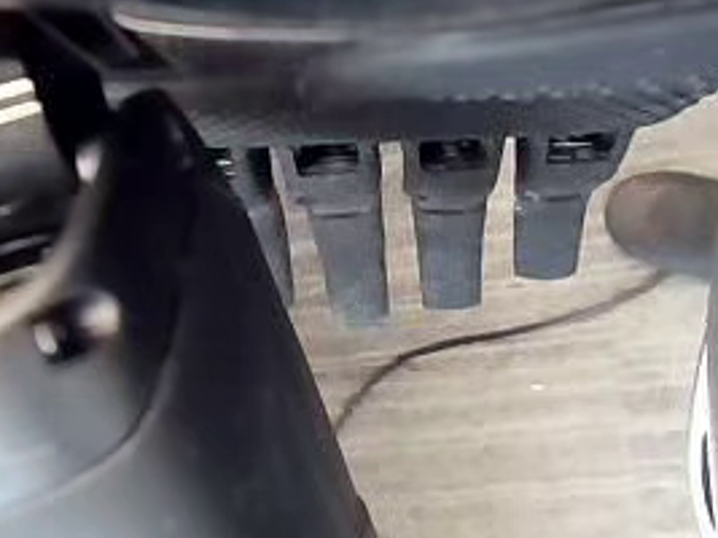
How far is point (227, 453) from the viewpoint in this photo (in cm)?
6.3

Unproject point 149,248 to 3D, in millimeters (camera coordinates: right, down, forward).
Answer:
(-15, -1, 59)

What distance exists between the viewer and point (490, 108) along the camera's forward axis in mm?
80

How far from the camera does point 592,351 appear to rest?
612 mm

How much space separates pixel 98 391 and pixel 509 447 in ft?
2.026

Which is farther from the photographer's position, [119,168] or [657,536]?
[657,536]

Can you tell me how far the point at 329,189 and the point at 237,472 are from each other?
68 mm

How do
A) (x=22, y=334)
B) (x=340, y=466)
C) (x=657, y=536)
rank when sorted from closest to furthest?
(x=22, y=334) → (x=340, y=466) → (x=657, y=536)

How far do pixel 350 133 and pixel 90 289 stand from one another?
3.9 cm

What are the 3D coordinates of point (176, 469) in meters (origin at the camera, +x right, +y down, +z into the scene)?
(-0.013, 0.014, 0.058)

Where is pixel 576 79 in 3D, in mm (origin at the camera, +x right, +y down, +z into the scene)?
(20, -17, 72)

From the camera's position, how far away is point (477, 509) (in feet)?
2.150

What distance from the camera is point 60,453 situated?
0.053 meters

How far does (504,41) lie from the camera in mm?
64

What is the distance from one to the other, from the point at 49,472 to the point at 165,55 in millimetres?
33

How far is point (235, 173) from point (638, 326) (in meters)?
0.543

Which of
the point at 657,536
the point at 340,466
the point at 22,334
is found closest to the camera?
the point at 22,334

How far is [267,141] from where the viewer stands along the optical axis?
8.6 cm

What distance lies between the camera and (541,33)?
0.207 feet

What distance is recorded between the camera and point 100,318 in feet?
0.175

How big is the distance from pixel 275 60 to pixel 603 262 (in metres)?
0.563

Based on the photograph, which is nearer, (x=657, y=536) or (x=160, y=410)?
(x=160, y=410)

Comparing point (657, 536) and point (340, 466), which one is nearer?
point (340, 466)
